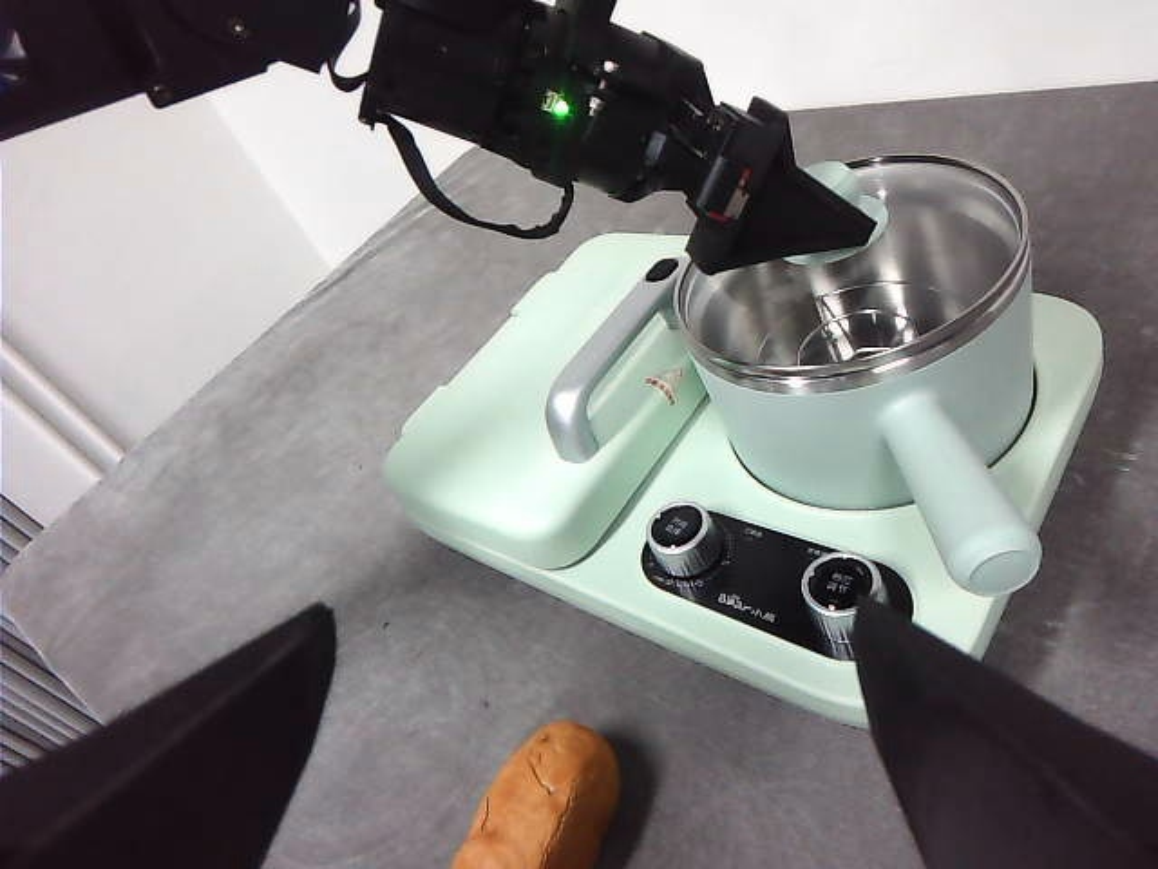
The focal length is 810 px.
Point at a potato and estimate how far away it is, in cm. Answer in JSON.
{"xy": [545, 797], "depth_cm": 35.8}
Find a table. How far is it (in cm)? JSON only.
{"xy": [328, 545], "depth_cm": 61.8}
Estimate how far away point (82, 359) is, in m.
1.369
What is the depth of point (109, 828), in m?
0.074
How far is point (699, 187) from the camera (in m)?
0.328
